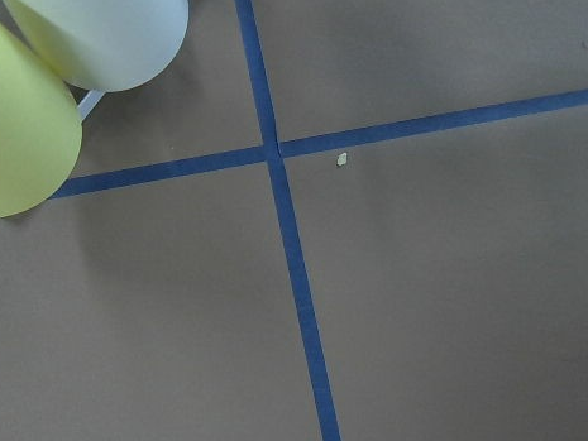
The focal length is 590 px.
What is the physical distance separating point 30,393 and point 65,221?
96 millimetres

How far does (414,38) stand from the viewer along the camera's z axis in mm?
366

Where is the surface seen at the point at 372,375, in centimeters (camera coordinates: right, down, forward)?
(4.4, 8.8, 32.9)

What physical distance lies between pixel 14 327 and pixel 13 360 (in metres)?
0.018

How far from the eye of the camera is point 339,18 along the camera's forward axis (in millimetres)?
364

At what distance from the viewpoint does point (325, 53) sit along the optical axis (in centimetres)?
36.0

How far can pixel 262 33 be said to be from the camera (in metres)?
0.359

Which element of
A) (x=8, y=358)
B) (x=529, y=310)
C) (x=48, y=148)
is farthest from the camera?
(x=529, y=310)

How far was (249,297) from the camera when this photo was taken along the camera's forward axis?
0.332 metres

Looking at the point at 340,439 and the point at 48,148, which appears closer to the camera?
the point at 48,148

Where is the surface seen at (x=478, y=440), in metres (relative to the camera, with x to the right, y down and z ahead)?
(0.104, 0.124, 0.328)

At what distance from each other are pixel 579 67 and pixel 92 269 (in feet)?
1.043

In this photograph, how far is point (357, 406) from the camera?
326 mm

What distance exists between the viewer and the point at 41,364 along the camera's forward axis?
0.316 meters

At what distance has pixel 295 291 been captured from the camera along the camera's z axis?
13.16 inches

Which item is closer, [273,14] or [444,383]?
[444,383]

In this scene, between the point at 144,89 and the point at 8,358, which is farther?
the point at 144,89

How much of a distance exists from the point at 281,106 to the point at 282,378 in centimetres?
15.8

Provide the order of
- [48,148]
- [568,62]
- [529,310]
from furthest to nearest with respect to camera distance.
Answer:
1. [568,62]
2. [529,310]
3. [48,148]

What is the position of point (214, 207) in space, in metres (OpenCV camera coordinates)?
(-0.046, -0.007, 0.339)

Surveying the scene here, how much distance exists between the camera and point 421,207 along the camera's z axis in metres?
0.348

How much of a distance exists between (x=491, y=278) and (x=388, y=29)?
0.533 ft

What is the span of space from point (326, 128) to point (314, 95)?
21mm
